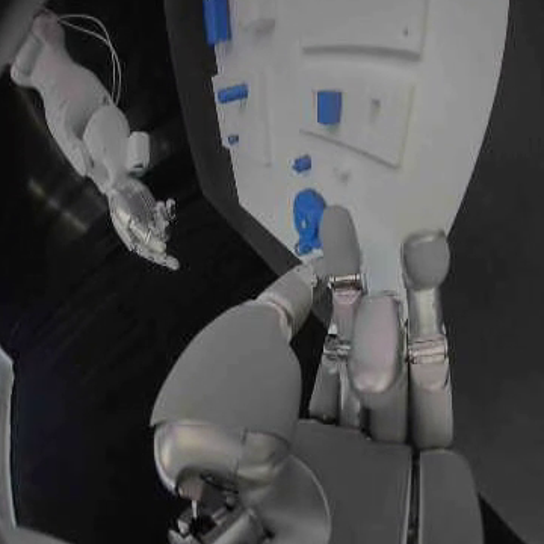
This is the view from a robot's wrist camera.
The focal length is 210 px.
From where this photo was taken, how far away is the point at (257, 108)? 23.5 cm
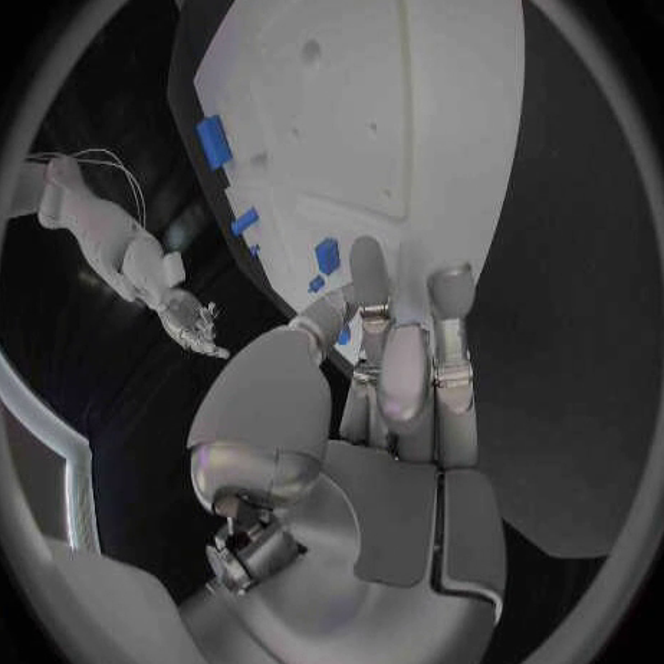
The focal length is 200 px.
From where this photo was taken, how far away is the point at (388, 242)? 12.9 cm
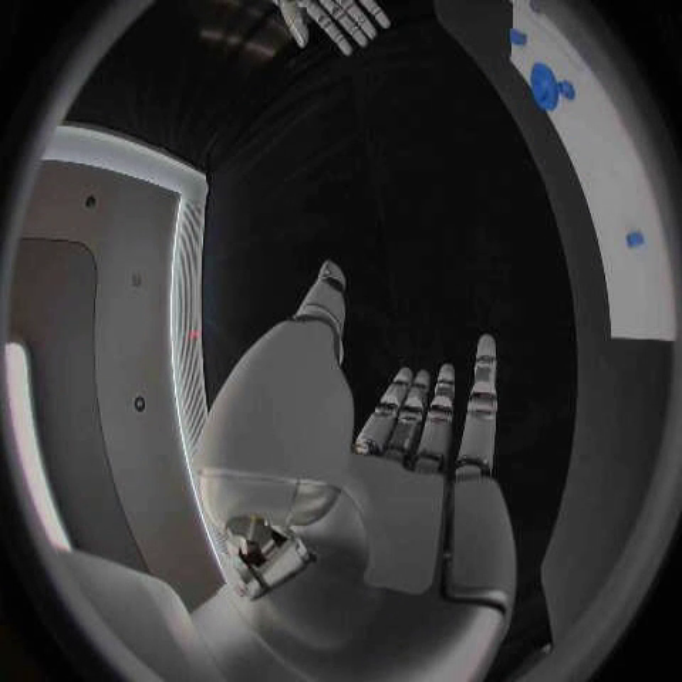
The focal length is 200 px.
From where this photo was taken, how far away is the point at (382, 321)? 62.8 cm
